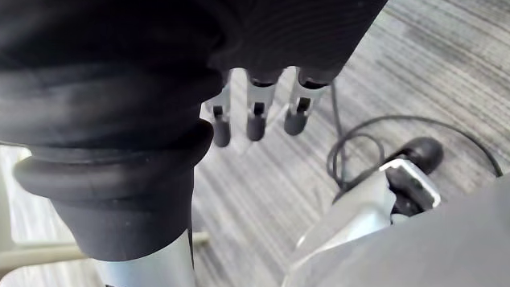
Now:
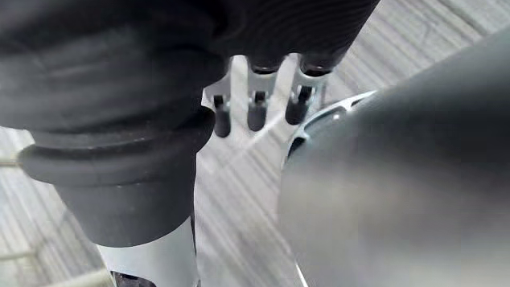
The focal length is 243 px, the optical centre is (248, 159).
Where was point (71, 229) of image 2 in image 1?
hidden
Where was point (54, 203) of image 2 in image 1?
hidden
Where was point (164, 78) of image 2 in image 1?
on the gripper
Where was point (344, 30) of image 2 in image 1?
on the gripper
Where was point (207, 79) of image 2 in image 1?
on the gripper
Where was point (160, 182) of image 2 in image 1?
on the gripper
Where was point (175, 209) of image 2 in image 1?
on the gripper
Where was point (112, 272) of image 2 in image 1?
on the gripper
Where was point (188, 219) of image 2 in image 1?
on the gripper
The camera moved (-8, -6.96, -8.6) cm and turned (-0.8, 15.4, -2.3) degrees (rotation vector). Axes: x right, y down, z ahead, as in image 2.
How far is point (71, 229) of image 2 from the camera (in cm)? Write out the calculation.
Same point in image 1: hidden, so can't triangulate
Depth ≈ 81.1 cm
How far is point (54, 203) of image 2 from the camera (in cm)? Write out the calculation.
Same point in image 1: hidden, so can't triangulate
Depth ≈ 84.9 cm
